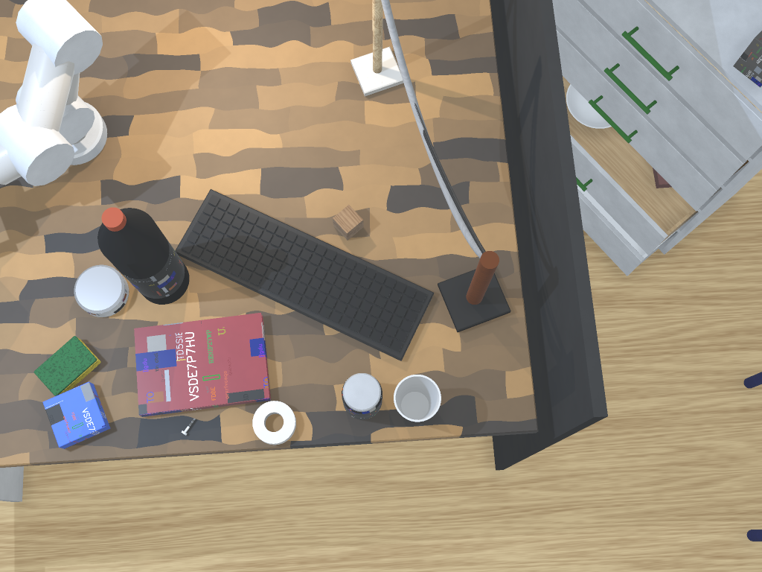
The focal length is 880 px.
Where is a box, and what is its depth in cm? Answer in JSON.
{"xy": [76, 415], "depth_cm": 143.3}
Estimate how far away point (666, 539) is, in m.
2.180
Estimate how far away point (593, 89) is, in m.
2.102
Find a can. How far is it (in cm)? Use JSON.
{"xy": [101, 290], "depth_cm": 148.3}
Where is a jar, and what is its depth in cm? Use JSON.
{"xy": [362, 396], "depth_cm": 137.6}
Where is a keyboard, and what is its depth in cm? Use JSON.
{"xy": [305, 274], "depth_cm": 151.2}
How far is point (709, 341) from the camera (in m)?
2.316
